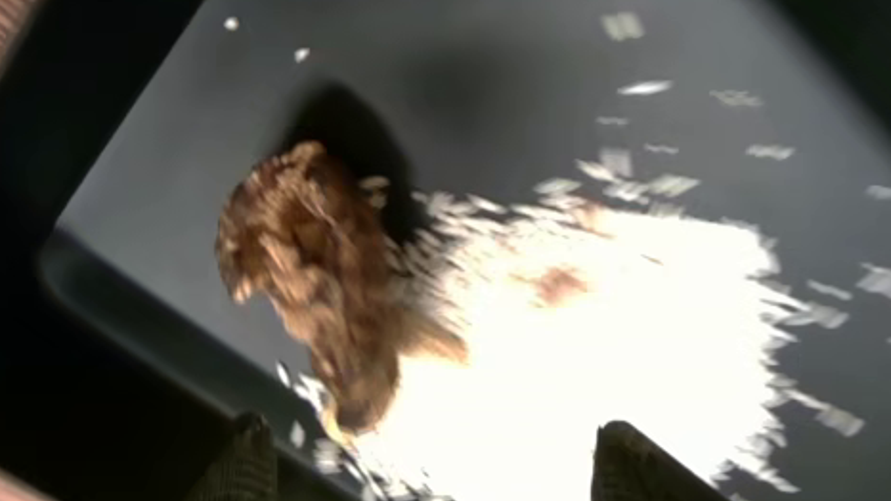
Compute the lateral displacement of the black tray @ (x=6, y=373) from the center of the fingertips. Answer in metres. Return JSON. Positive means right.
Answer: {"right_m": -0.100}
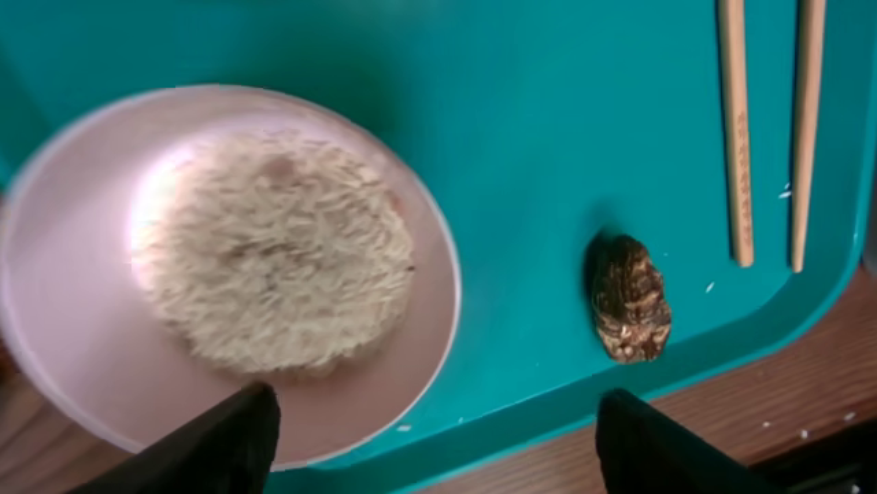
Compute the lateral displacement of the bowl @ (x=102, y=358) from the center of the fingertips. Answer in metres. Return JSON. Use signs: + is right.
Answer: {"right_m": -0.103}
